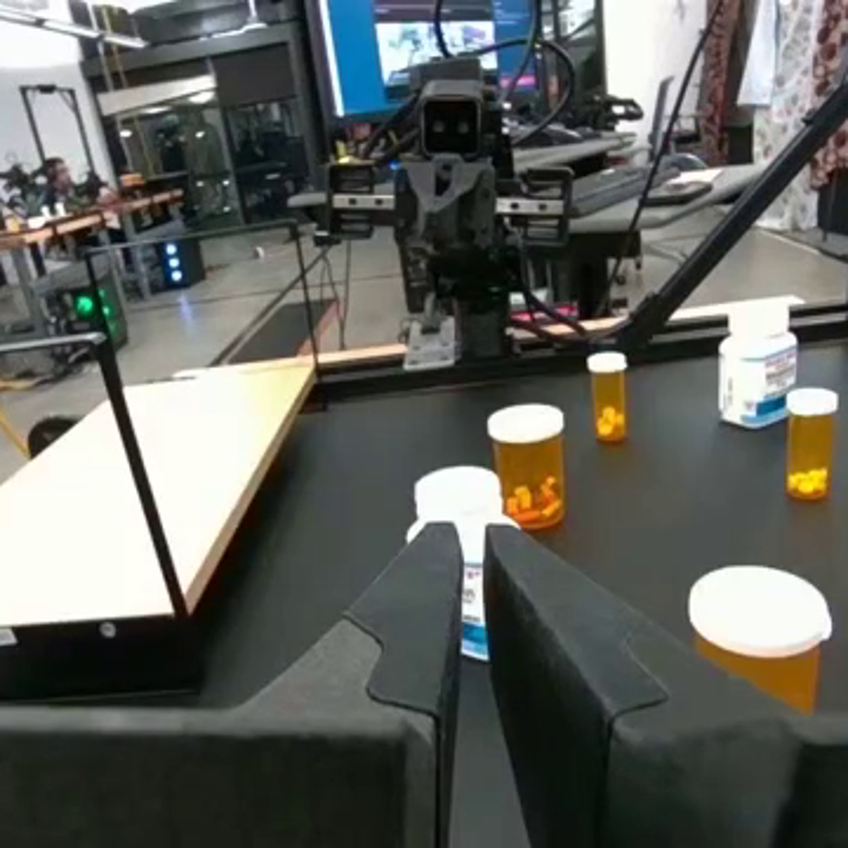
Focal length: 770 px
1. A shout from the camera bounces off each object. Which of the white cap near 757,611 or the white bottle near 757,352 sends its echo back quicker?
the white cap
2. Adding atmospheric haze in post, where far objects fade toward gray, which of the white cap near 757,611 or the white bottle near 757,352 would fade more toward gray?
the white bottle
